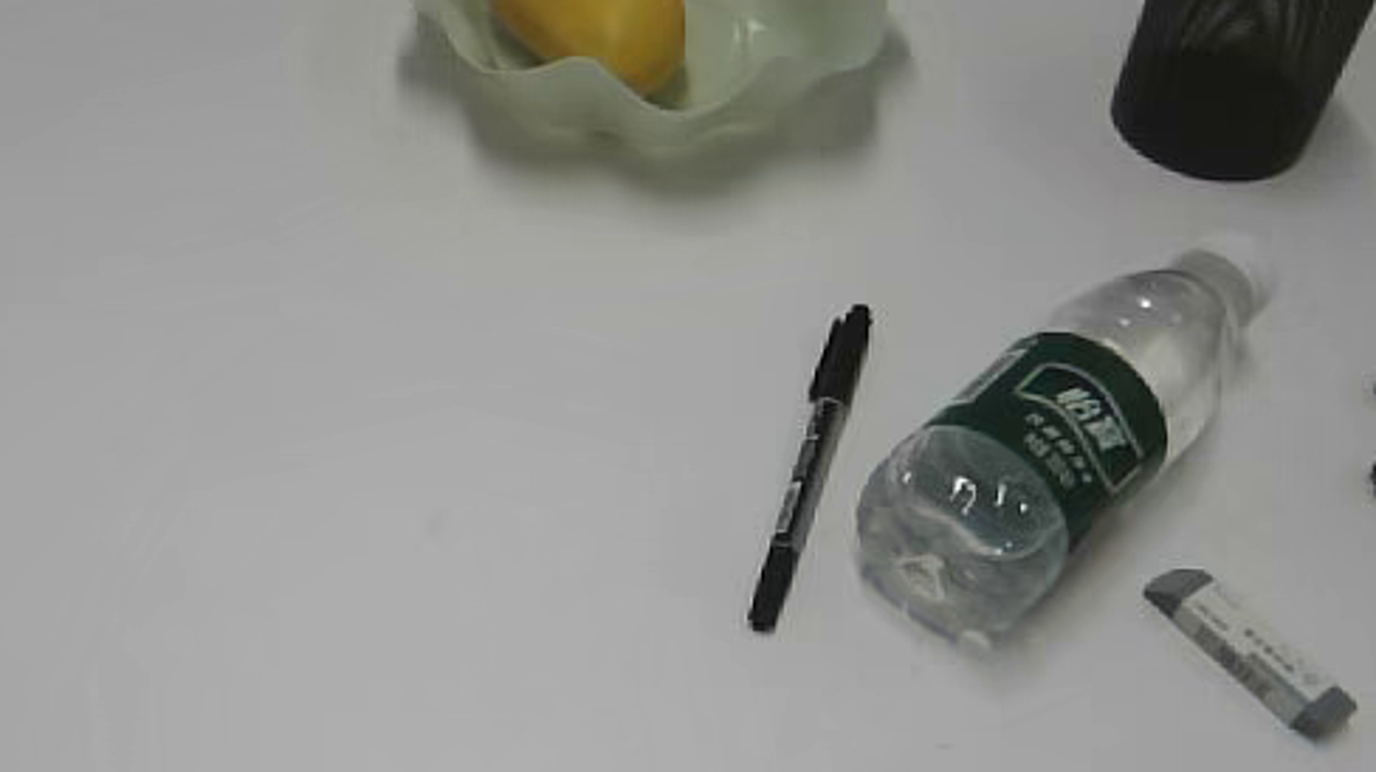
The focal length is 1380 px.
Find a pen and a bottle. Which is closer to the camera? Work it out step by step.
Pen: pixel (838, 373), depth ≈ 46.3 cm
Bottle: pixel (974, 514), depth ≈ 38.3 cm
Depths: 38.3 < 46.3
Closer: bottle
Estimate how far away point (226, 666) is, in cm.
40.1
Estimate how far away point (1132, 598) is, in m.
0.423
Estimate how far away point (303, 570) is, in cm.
42.2
